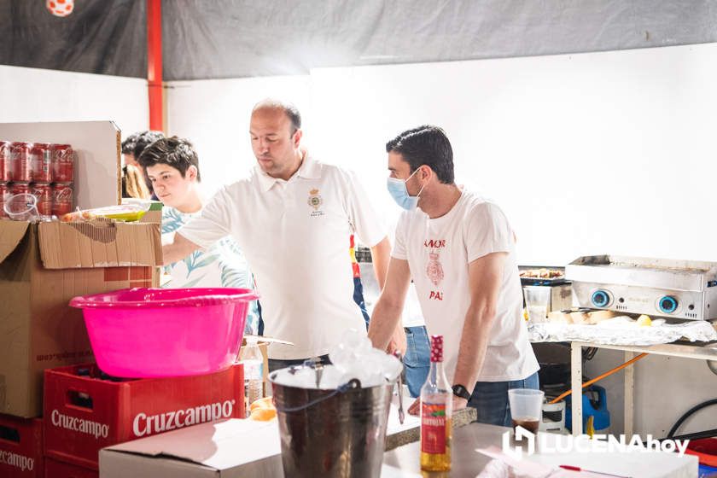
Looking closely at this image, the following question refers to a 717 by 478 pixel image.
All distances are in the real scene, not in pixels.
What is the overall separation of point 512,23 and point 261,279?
95.9 inches

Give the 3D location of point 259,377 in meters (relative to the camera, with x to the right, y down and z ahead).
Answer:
(-0.28, 0.39, 2.39)

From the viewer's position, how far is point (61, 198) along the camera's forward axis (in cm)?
255

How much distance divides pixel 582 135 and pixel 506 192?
0.53m

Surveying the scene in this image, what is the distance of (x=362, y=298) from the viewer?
138 inches

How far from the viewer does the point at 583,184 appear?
15.3 feet

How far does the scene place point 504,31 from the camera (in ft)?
16.0

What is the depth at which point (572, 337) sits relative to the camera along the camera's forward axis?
12.8ft

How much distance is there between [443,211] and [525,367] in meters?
0.57

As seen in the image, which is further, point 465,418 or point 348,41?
point 348,41

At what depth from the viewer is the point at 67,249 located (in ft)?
6.89

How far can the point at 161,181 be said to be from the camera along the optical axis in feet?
12.4

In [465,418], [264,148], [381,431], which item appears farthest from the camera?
[264,148]

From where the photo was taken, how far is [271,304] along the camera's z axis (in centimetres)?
325

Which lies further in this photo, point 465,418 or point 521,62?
point 521,62

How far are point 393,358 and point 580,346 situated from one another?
96.5 inches

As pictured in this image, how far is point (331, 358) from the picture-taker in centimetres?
166

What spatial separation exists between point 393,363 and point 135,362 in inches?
24.4

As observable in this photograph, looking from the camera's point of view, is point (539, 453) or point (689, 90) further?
point (689, 90)

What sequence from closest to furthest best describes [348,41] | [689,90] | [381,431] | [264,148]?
[381,431] < [264,148] < [689,90] < [348,41]

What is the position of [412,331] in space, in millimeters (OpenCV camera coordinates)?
(251, 428, 3930)

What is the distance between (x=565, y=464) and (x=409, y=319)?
7.30ft

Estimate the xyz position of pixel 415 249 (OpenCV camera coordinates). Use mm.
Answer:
(191, 36, 2865)
